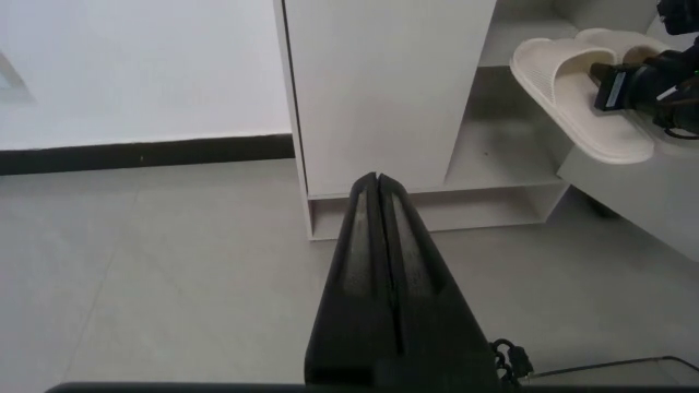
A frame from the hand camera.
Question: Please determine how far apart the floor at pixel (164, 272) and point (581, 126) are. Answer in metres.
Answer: approx. 0.670 m

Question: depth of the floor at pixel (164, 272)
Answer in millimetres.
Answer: approx. 643 mm

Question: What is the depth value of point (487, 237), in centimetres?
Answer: approx. 71.0 cm

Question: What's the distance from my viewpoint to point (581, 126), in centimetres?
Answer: approx. 34.0 cm

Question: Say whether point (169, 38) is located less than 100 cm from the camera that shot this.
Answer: yes

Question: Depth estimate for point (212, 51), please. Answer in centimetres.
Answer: approx. 64.2 cm

